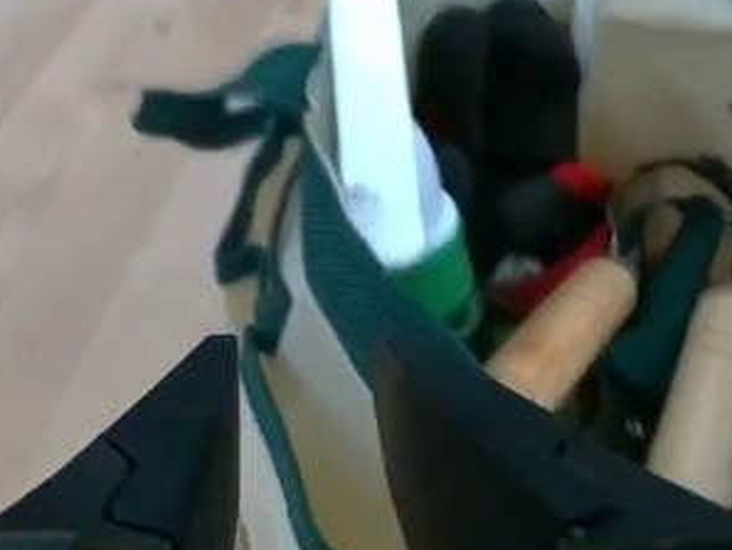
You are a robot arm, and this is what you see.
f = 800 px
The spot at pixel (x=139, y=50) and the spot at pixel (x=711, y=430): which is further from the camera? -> The spot at pixel (x=139, y=50)
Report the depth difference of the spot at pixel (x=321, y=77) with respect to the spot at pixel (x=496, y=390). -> Roughly 66 mm
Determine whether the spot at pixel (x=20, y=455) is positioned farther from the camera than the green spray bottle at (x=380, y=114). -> Yes
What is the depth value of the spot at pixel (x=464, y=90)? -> Roughly 223 mm
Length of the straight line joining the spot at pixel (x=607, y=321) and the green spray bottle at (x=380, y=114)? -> Roughly 92 mm
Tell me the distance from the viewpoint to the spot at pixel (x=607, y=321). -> Roughly 210 mm
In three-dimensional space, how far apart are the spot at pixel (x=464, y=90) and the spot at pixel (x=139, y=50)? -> Roughly 227 mm
